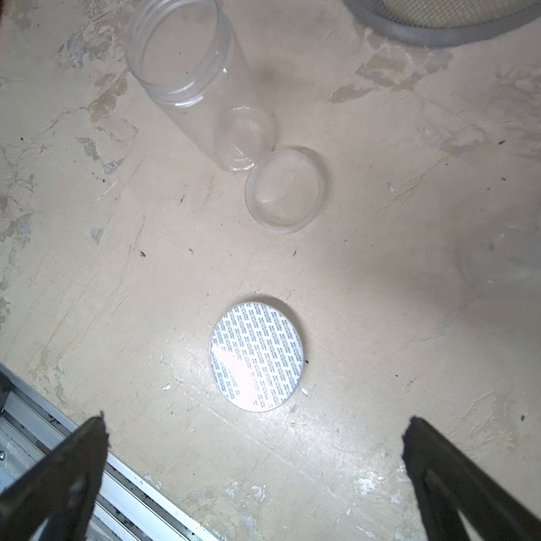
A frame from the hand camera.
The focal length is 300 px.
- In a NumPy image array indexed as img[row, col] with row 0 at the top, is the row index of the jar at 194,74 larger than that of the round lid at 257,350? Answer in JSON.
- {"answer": "no"}
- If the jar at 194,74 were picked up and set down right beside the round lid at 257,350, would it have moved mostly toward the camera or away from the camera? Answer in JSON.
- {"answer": "away from the camera"}
